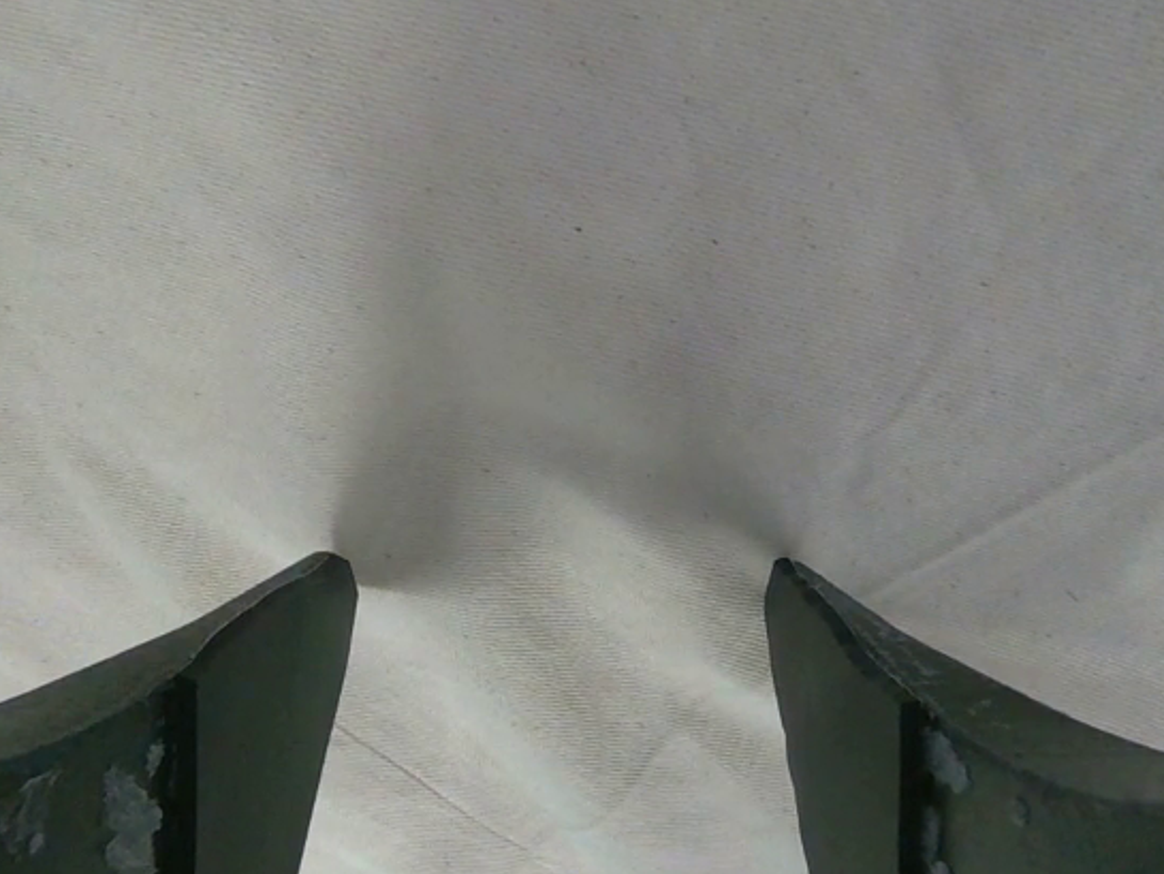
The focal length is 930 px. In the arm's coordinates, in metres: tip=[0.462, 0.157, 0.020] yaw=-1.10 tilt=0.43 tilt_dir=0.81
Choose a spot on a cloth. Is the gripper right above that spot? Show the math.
Cloth: pixel (560, 276)
Where the gripper would land: (557, 566)
Error right in the image ≈ 0.001 m
Error up in the image ≈ 0.049 m
Image right, in the arm's axes = (cos(yaw), sin(yaw)) = (cos(-1.10), sin(-1.10)) = (0.454, -0.891)
Image up, in the arm's axes = (-sin(yaw), cos(yaw)) = (0.891, 0.454)
Move = error right × image right + error up × image up = 0.001 × (0.454, -0.891) + 0.049 × (0.891, 0.454) = (0.044, 0.021) m
Goal = tip + move = (0.462, 0.157) + (0.044, 0.021) = (0.506, 0.178) m
Distance to move = √(0.044² + 0.021²) = 0.049 m
Lined up (within 0.02 m)? 0.049 ≥ 0.02, so no
